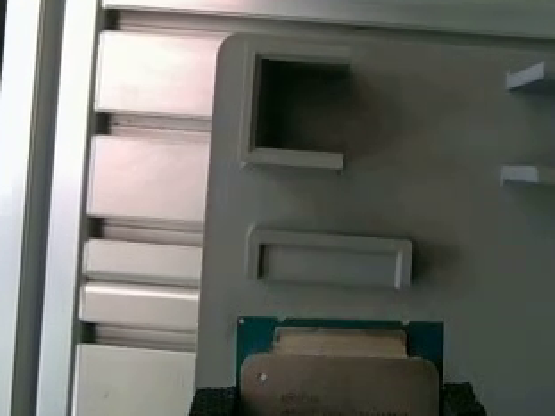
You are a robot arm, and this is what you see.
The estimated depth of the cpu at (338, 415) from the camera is 15.4cm.
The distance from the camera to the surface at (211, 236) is 26.4cm.
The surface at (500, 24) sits 26.1cm from the camera.
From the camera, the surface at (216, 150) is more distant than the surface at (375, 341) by 10.1cm.
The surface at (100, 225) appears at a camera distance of 27.7cm.
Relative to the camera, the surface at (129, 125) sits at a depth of 27.4cm.
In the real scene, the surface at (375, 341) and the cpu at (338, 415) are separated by 1.8cm, point to point.
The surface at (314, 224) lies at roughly 26.3cm from the camera.
